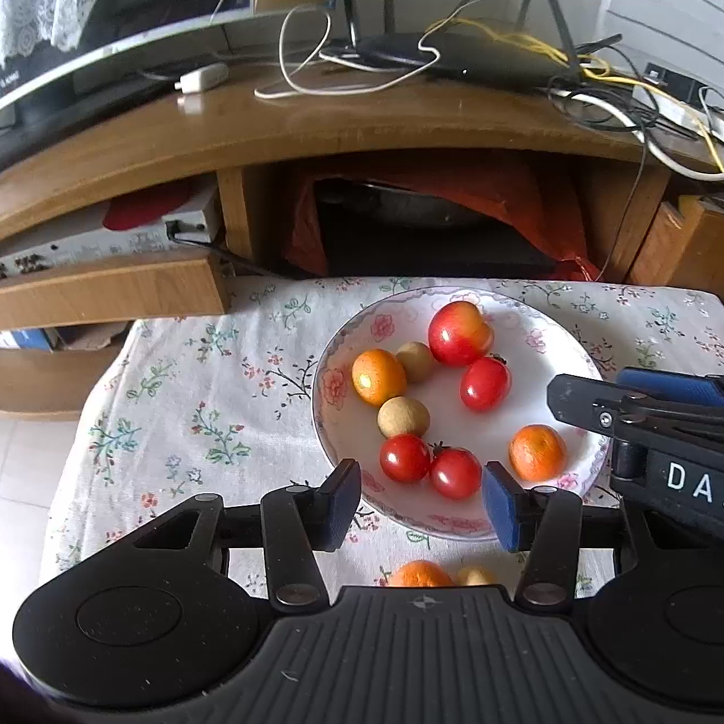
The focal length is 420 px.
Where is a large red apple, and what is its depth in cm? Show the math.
Position in the image: (460, 334)
Opposite edges: (441, 308), (474, 361)
Span in pixels = sqrt((474 - 441)**2 + (361 - 308)**2) = 62 px
True span ~ 4.0 cm
Depth = focal length * true span / span in pixels = 420 * 4.0 / 62 = 27.1 cm
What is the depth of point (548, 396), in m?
0.170
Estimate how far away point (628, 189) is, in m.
0.420
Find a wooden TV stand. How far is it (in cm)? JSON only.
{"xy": [369, 136], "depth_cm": 24.8}
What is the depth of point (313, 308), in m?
0.326
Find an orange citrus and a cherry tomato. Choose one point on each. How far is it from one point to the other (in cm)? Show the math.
Orange citrus: at (379, 377), depth ~ 24.6 cm
Cherry tomato: at (485, 384), depth ~ 25.5 cm
Offset across the image ~ 6.4 cm
Depth offset = 25.5 - 24.6 = 0.9 cm
Straight-line distance = sqrt(offset across the image**2 + depth offset**2) = sqrt(6.4**2 + 0.9**2) = 6.5 cm
